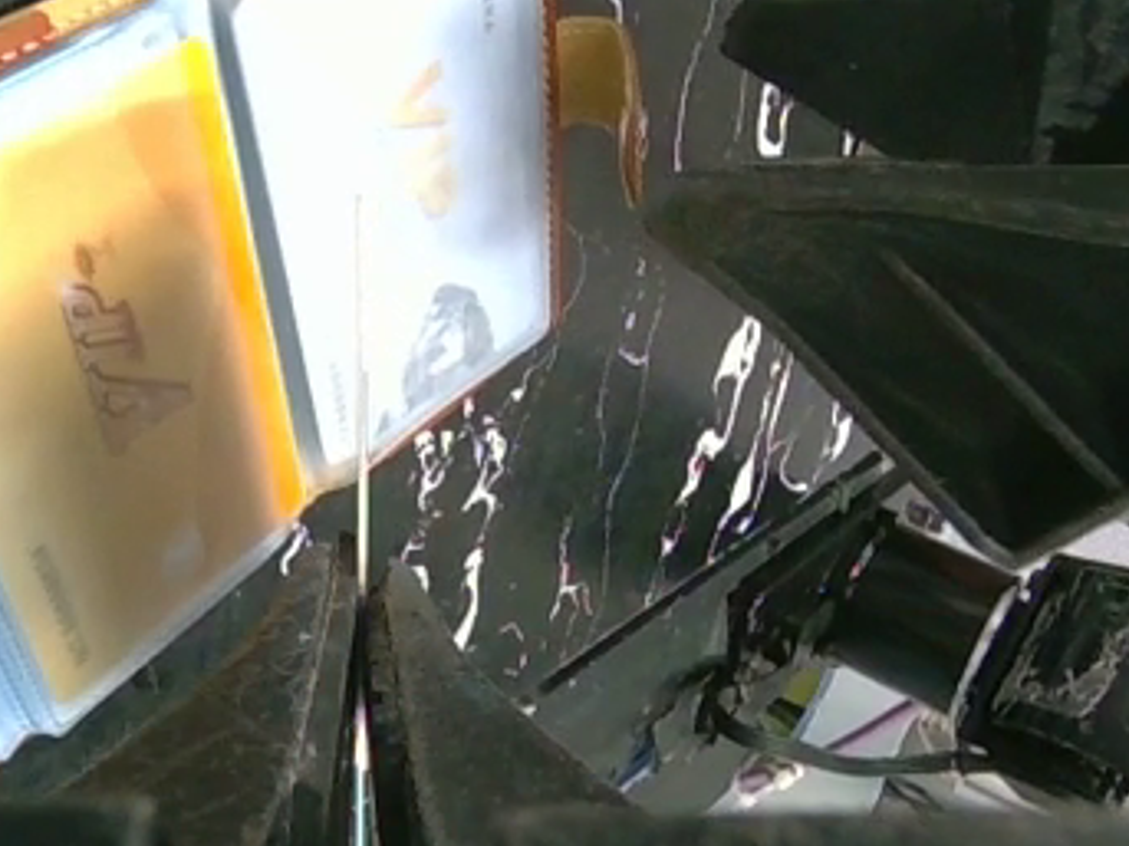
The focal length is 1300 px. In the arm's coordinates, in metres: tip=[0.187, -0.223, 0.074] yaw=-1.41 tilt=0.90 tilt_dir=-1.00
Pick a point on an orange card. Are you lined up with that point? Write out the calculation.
Orange card: at (83, 373)
Where the gripper would land, going straight down: (89, 426)
Gap right in the picture ≈ -0.001 m
Gap up in the picture ≈ 0.008 m
Picture right, in the arm's axes = (cos(yaw), sin(yaw)) = (cos(-1.41), sin(-1.41)) = (0.160, -0.987)
Picture up, in the arm's axes = (-sin(yaw), cos(yaw)) = (0.987, 0.160)
Move = gap right × picture right + gap up × picture up = -0.001 × (0.160, -0.987) + 0.008 × (0.987, 0.160) = (0.008, 0.002) m
Goal = tip + move = (0.187, -0.223) + (0.008, 0.002) = (0.195, -0.221) m
Distance to move = √(0.008² + 0.002²) = 0.008 m
Lined up (within 0.02 m)? 0.008 < 0.02, so yes
